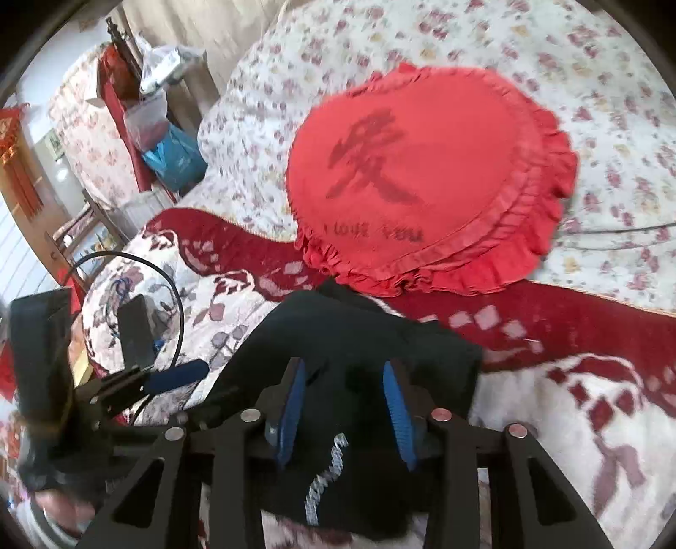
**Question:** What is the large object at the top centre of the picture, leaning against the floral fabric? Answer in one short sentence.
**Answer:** It is a red cushion with a ruffled edge.

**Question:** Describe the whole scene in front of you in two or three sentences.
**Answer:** A piece of black fabric with a small white print lies on a patterned red and white bed cover, in front of a ruffled red item with writing on it. Behind that is pale floral fabric, with bags and other household things at the upper left. Another gripper-like device with a cable reaches in from the left, with part of a hand near the bottom.

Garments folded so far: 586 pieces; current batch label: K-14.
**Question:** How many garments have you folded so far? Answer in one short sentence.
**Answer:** I have folded 586 pieces so far.

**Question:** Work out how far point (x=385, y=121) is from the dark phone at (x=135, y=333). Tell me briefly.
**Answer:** Approximately 519 millimetres.

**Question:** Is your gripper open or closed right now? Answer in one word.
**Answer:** Open

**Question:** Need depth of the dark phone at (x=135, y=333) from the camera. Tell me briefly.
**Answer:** Maybe 367 millimetres.

